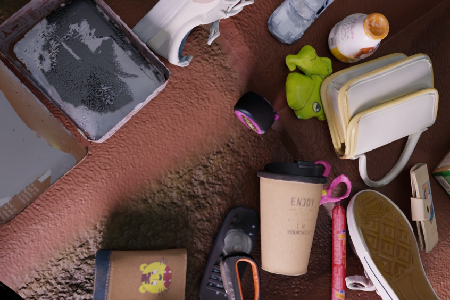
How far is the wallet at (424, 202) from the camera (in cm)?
69.5
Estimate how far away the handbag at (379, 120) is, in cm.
69.3
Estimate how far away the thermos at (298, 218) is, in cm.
63.8
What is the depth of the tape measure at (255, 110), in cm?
65.7
